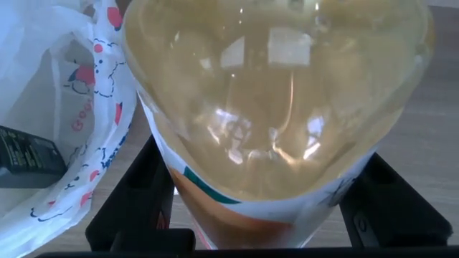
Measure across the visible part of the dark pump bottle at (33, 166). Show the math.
Actual size ≈ 6.7 cm
Edge pixels: (33, 135), (33, 188)
Size in pixels = 188 - 135 = 53 px
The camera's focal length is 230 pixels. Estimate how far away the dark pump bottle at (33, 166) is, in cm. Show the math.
Depth = focal length × actual size / size in pixels = 230 × 6.7 / 53 = 29.1 cm
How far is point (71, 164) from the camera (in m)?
0.329
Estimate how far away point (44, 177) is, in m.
0.290
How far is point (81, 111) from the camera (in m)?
0.353
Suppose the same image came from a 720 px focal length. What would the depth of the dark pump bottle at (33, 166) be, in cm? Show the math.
Depth = focal length × actual size / size in pixels = 720 × 6.7 / 53 = 91.0 cm
